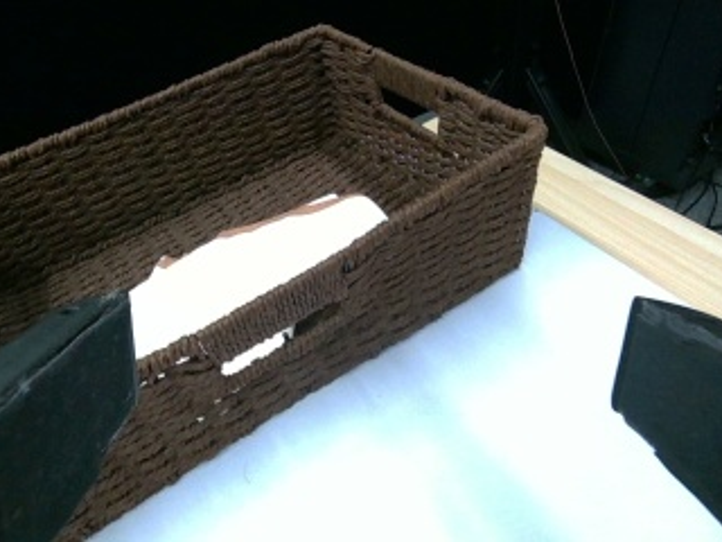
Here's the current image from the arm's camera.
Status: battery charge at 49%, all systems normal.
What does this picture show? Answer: It shows a brown woven basket holding a white item with a brown edge, seen between two dark gripper fingers.
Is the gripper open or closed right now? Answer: The gripper is open.
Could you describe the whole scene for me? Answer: A brown woven basket with cut-out handles sits on a bright white surface, with something white and brown-edged lying inside it. Two dark gripper fingers reach in from the left and right sides. Behind the basket there is a strip of pale wood and a dark background with some cables.
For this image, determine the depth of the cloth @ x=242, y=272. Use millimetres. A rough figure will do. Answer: 381
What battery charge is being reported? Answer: 49%
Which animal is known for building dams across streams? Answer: Beavers are known for building dams across streams.
